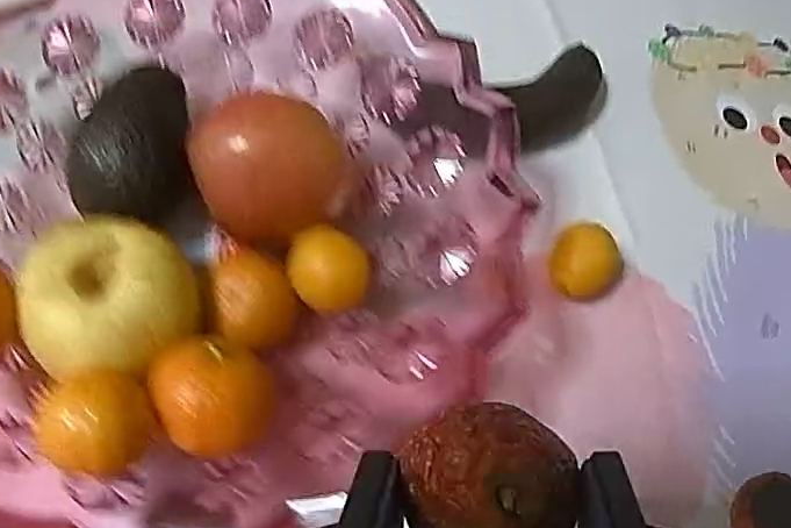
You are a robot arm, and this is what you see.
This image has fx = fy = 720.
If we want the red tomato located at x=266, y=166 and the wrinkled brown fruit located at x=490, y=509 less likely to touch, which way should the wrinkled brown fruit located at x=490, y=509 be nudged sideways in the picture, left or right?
Right.

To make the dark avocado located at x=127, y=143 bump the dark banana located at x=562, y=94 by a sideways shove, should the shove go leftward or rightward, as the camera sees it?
Rightward.

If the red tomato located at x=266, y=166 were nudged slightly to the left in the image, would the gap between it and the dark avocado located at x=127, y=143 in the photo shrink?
Yes.

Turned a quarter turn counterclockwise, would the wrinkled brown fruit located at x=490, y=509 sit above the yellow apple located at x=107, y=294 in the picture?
Yes.

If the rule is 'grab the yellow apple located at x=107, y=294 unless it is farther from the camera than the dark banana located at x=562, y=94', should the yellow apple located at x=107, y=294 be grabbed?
Yes.

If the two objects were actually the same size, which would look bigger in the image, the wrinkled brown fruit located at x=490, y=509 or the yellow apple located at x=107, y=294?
The wrinkled brown fruit.

